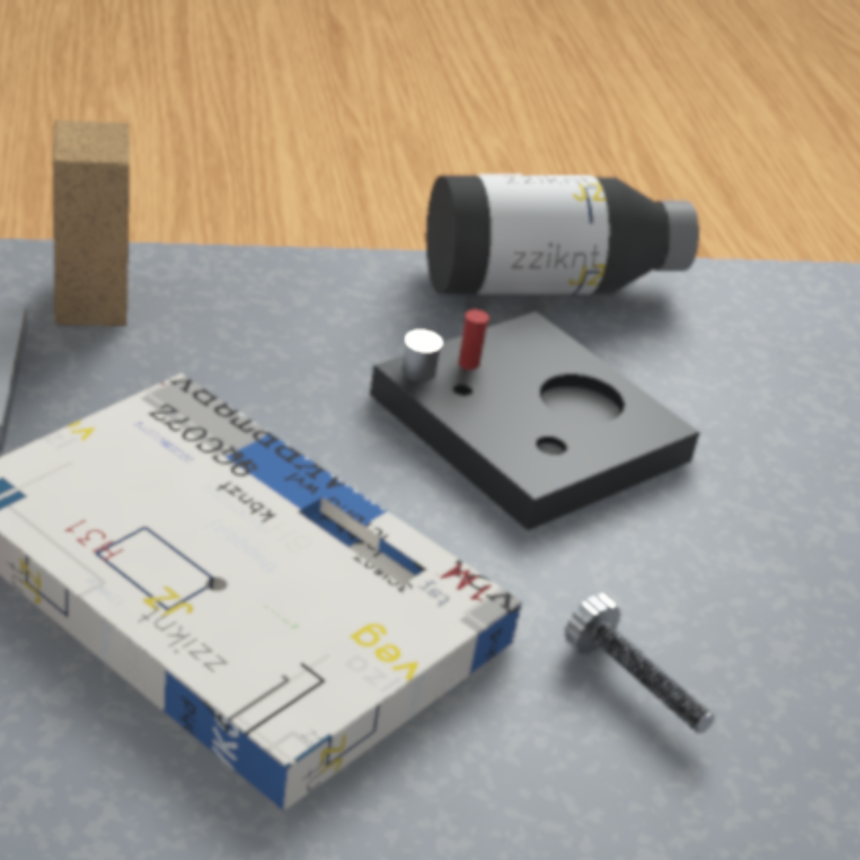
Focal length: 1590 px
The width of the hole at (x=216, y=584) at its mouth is 7mm.
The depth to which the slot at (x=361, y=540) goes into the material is 6mm.
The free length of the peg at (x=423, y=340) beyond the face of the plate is 14mm.
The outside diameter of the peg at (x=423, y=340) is 13mm.
